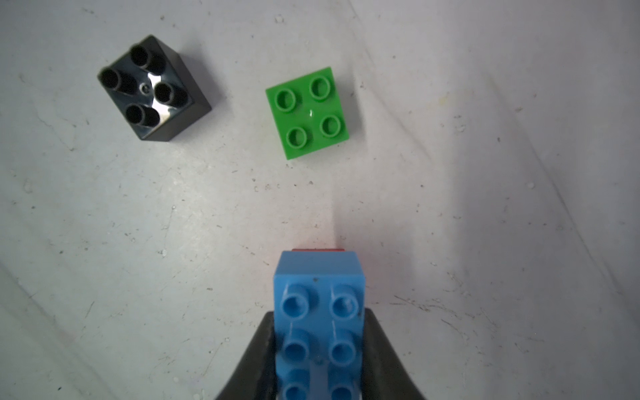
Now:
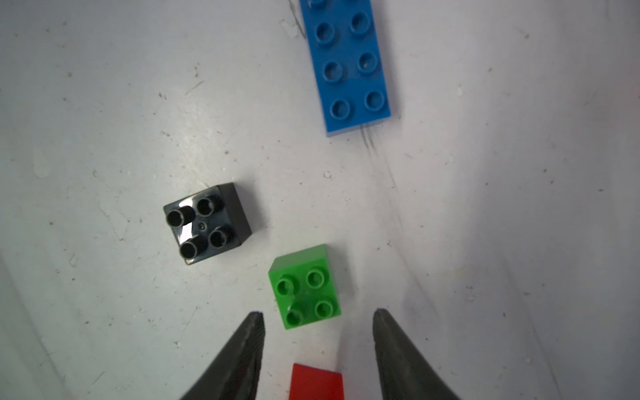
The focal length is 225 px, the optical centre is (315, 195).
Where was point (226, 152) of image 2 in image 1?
[162, 18]
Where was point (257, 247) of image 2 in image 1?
[221, 123]
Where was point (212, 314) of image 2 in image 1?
[190, 211]
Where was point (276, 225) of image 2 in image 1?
[236, 92]
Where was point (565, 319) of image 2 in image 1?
[562, 130]
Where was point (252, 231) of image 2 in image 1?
[211, 106]
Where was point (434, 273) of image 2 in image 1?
[417, 109]
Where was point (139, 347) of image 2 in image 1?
[123, 266]
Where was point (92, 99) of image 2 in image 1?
out of view
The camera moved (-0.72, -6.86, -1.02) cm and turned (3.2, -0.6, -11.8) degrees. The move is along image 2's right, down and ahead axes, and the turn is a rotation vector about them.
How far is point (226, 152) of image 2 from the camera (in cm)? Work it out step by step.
Match in image 1: (162, 18)
Lens distortion: small, but non-square pixels can throw off triangulation
Depth by eye ≈ 13.0 cm
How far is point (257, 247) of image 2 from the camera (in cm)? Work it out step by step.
Match in image 1: (221, 123)
Lens distortion: small
With the camera's turn undone = (221, 123) rotated by (-3.2, 0.6, 11.8) degrees = (240, 120)
Parallax in y = 120 - 247 = -127 px
Pixels from centre = 120 - 195 = -75 px
Depth = (focal length · move down - pixels from centre · move ahead) / parallax = (225 · (-6.86) - (-75) · (-1.02)) / (-127) = (-1543.5 - 76.5) / (-127) = -1620 / (-127) = 12.8 cm
